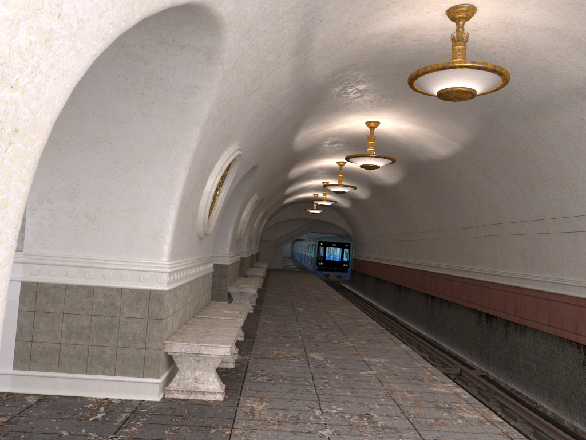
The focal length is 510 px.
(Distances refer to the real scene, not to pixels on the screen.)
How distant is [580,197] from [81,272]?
6.71 metres

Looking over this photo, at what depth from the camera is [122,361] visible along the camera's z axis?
452 cm

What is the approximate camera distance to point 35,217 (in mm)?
4555

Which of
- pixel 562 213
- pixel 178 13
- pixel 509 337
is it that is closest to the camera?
pixel 178 13

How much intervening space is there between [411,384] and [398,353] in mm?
1700

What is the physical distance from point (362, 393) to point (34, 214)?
3586 millimetres

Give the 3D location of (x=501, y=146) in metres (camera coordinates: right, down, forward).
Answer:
(3.48, -1.23, 8.48)

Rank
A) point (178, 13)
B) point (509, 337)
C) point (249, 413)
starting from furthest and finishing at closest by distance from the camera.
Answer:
point (509, 337) → point (249, 413) → point (178, 13)

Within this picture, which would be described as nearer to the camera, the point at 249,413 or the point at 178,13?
the point at 178,13

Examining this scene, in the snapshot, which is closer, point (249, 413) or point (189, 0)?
point (189, 0)

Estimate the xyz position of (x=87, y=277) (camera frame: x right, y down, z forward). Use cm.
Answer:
(-184, 51, 454)

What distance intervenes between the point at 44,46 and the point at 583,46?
541 cm

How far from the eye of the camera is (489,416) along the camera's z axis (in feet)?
15.4

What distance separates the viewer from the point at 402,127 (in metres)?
10.2

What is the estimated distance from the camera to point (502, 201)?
9698 millimetres

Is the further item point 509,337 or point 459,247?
point 459,247

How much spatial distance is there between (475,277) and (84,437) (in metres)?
9.84

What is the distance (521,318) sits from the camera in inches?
370

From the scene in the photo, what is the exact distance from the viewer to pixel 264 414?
4332 mm

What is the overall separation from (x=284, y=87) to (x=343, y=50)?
80 cm

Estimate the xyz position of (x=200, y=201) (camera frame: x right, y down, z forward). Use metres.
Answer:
(-1.04, -0.21, 5.66)

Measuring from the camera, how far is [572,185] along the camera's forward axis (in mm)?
7391

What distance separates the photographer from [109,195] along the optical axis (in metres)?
4.55
